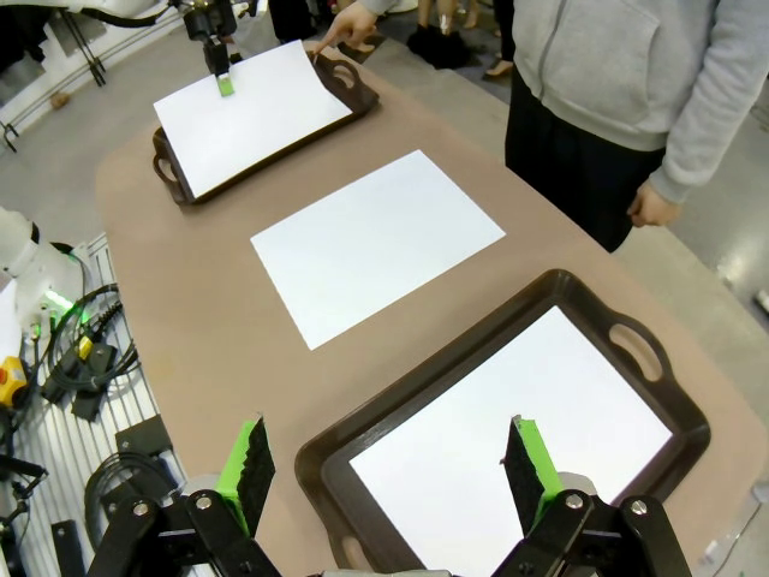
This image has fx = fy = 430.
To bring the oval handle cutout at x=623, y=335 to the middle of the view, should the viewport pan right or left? Right.
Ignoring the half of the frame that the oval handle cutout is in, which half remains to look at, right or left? Left.
